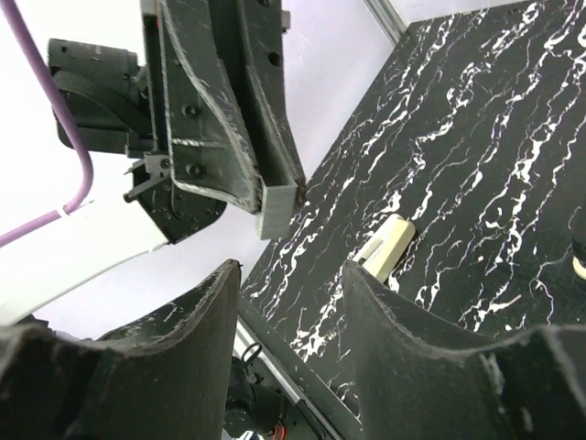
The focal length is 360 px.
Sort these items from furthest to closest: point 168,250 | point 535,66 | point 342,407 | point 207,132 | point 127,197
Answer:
point 168,250
point 535,66
point 342,407
point 127,197
point 207,132

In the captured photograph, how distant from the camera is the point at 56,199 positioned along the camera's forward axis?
1.926 feet

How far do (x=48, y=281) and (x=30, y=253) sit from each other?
1.08 inches

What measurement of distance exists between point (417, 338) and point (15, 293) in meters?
0.324

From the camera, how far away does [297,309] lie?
2.042ft

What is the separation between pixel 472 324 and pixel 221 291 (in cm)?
40.0

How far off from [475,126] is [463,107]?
52 millimetres

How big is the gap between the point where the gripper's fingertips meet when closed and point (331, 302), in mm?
447

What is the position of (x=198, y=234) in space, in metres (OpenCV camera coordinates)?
(-0.201, 0.021, 0.732)

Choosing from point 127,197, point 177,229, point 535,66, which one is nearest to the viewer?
point 127,197

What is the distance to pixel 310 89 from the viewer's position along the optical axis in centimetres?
76.1

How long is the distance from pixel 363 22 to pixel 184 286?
2.247ft

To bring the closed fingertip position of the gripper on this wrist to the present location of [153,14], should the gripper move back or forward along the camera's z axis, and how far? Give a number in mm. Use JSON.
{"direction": "forward", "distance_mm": 28}

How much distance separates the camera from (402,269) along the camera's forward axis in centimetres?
51.9

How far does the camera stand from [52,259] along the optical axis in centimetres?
27.9

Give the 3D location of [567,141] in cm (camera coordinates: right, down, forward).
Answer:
(33.8, -10.3, 44.3)

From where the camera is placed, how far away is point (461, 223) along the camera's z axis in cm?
48.9

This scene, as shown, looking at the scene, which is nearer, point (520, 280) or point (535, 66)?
point (520, 280)

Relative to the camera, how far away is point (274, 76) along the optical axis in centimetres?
16.6

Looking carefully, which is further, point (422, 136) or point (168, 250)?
point (168, 250)

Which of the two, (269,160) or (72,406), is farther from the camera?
(269,160)

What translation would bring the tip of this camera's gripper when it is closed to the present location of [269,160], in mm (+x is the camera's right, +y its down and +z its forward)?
(-10, -46, 5)

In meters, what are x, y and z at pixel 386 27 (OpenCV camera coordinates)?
(0.204, -0.444, 0.803)

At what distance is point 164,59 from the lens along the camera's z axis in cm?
17.2

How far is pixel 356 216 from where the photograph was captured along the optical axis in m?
0.630

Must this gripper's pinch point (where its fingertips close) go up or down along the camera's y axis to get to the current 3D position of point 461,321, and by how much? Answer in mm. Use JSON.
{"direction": "down", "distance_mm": 98}

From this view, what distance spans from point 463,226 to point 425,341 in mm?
464
